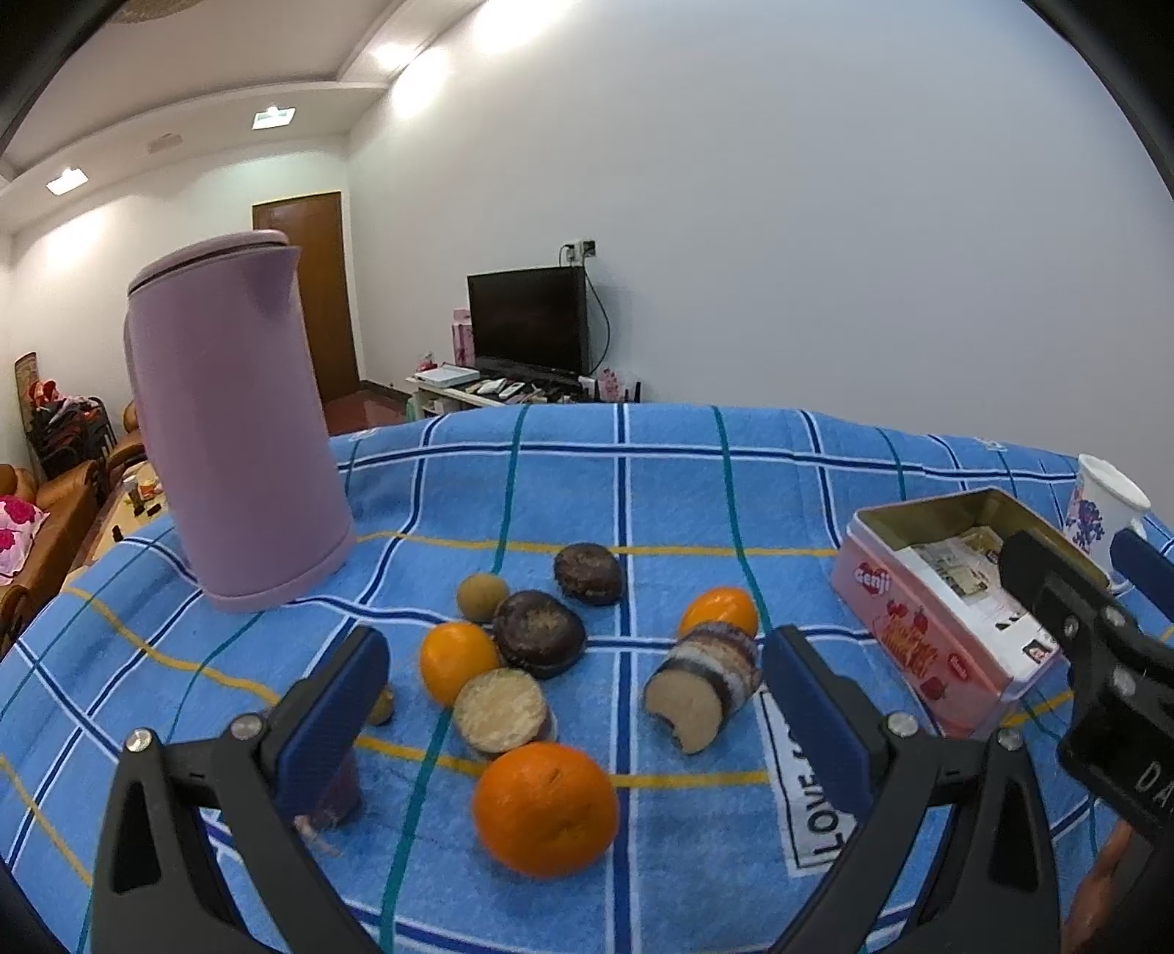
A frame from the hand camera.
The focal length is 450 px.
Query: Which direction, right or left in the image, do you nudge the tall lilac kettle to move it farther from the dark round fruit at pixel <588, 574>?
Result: Left
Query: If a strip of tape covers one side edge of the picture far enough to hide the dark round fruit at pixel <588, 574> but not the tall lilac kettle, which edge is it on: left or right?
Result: Right
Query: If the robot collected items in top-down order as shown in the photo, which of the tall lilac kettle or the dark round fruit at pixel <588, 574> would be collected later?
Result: The dark round fruit
